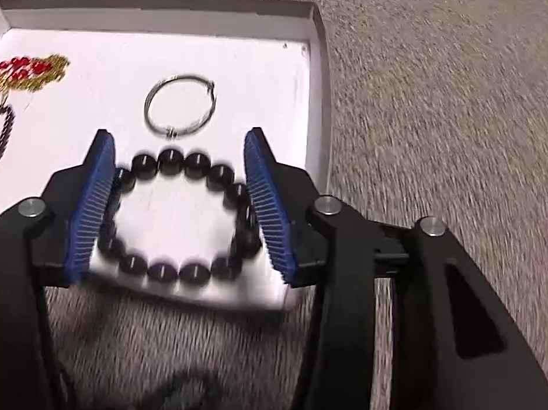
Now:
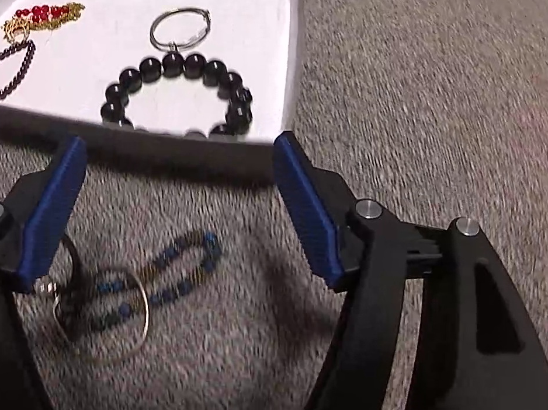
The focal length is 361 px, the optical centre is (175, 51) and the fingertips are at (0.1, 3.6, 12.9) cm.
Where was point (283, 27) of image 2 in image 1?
[301, 104]
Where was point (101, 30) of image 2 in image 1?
[88, 95]
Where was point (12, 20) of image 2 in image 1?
out of view
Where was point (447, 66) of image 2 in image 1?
[481, 165]
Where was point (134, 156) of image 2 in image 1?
[128, 286]
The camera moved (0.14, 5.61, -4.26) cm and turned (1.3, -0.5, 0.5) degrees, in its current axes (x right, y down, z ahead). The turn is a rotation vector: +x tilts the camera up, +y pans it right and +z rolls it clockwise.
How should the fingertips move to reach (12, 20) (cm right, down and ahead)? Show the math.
Match in image 1: out of view, so can't triangulate
Depth by eye ≈ 30.9 cm
Right of the camera ≈ -15.1 cm
Down from the camera ≈ -2.9 cm
Offset = (right, down, depth) - fingertips = (-15.1, -2.9, 30.9) - (0.1, 3.6, 12.9) = (-15.2, -6.5, 18.0) cm
Would the fingertips close on that exact spot? no
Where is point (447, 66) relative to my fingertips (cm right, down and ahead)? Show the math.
Match in image 1: (481, 165)
Lens distortion: too large to triangulate
Depth by eye ≈ 18.2 cm
Right of the camera ≈ 17.4 cm
Down from the camera ≈ 1.0 cm
Offset = (right, down, depth) - fingertips = (17.4, 1.0, 18.2) - (0.1, 3.6, 12.9) = (17.3, -2.6, 5.3) cm
Would the fingertips close on that exact spot? no
